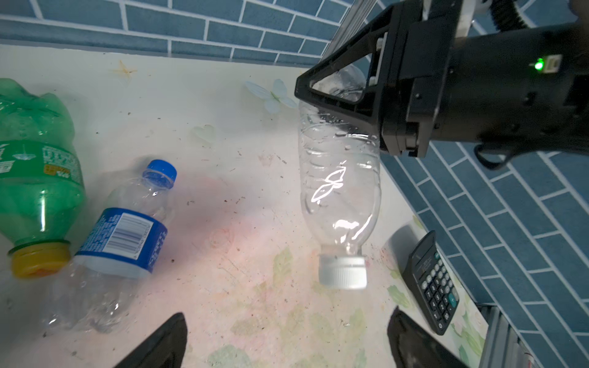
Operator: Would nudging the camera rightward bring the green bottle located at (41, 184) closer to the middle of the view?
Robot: no
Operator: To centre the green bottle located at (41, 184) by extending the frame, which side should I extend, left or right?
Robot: left
